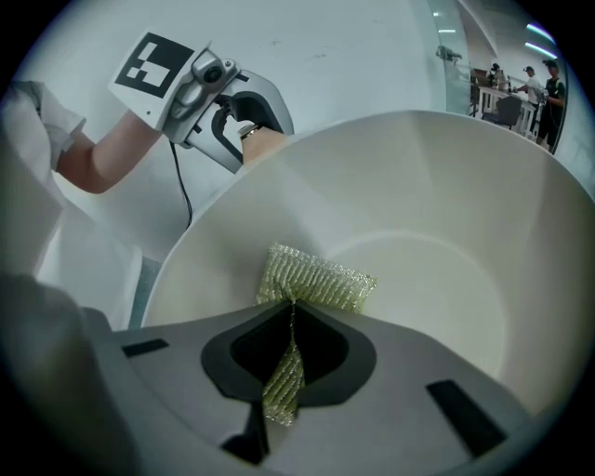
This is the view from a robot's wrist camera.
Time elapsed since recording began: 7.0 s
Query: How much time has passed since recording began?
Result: 7.0 s have passed since recording began.
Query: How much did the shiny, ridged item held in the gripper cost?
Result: Can't tell from the photo
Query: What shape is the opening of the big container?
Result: Round
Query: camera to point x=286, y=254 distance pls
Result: 12.1cm
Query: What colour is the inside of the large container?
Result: The inside of the large container is off-white.
